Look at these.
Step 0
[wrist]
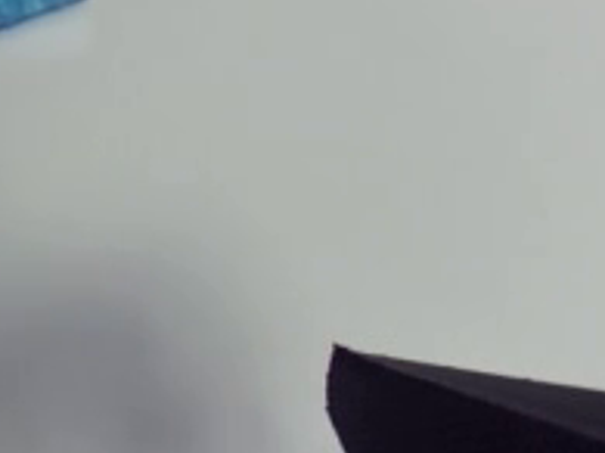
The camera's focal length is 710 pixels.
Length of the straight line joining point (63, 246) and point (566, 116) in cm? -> 16.0 cm
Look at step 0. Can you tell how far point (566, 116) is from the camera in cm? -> 21.8 cm
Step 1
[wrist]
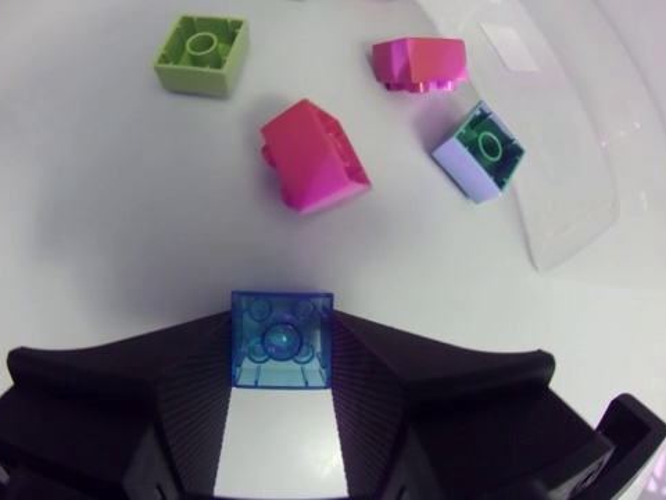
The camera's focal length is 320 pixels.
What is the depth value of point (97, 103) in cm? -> 10.7 cm
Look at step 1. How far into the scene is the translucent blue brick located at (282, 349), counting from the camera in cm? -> 9.3 cm
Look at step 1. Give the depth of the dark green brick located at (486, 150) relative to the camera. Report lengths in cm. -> 12.6 cm
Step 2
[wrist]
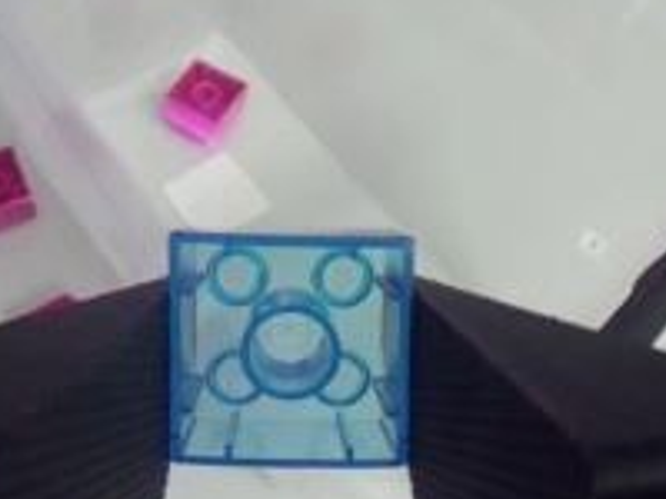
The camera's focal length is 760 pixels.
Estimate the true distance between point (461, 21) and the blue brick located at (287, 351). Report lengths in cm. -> 22.6 cm
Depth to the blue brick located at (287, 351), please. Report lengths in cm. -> 9.7 cm
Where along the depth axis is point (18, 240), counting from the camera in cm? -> 33.9 cm
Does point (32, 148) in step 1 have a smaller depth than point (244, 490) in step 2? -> Yes
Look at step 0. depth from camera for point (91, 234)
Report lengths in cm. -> 17.7 cm
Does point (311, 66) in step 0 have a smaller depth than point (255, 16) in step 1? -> No
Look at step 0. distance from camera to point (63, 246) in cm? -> 17.4 cm
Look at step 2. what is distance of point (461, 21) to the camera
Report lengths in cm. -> 29.0 cm
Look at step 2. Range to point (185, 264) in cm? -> 9.9 cm
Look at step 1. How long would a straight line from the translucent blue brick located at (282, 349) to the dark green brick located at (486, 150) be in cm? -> 11.8 cm
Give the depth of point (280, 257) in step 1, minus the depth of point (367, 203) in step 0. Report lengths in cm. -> -7.6 cm
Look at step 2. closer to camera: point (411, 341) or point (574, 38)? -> Point (411, 341)
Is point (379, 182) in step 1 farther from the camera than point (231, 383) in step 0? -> No
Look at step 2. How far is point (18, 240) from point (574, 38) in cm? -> 26.1 cm
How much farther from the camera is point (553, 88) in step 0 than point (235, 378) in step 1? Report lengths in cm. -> 13.0 cm
